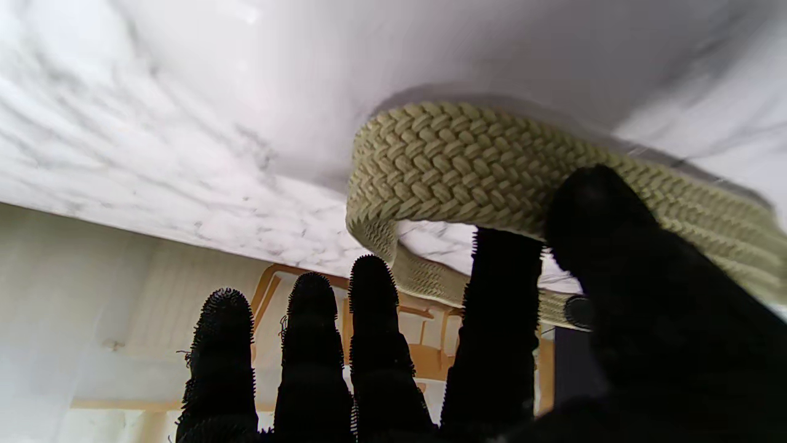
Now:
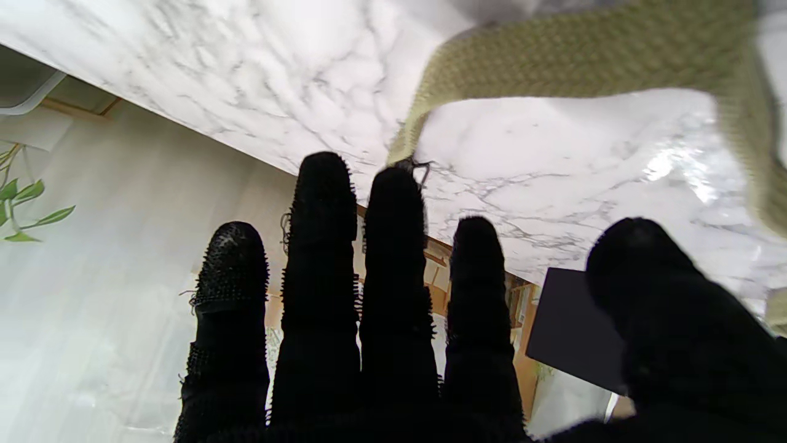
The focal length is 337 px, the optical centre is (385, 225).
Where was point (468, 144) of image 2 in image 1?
hidden
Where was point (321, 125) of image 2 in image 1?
[156, 168]
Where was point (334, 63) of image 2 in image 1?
[27, 19]
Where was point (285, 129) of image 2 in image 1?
[127, 187]
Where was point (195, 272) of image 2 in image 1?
[79, 406]
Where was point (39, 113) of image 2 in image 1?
out of view
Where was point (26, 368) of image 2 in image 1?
out of view
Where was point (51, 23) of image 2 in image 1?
out of view
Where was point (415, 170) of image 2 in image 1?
hidden
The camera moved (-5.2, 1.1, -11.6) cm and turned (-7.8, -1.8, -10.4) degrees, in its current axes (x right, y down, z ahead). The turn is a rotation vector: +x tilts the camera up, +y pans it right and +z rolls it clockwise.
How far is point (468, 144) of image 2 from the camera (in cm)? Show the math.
In image 1: hidden, so can't triangulate
Estimated depth ≈ 24.1 cm
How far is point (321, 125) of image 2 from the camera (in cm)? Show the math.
In image 1: (156, 168)
Lens distortion: small
Corrected for the turn = (156, 168) rotated by (7.8, 1.8, 10.4) degrees = (181, 80)
Disparity in x = 181 - 321 = -140 px
Pixels from centre = 181 - 385 = -204 px
Depth = (focal length × move right - pixels from centre × move ahead) / disparity = (337 × (-5.2) - (-204) × (-11.6)) / (-140) = (-1752.4 - 2366.4) / (-140) = -4118.8 / (-140) = 29.4 cm
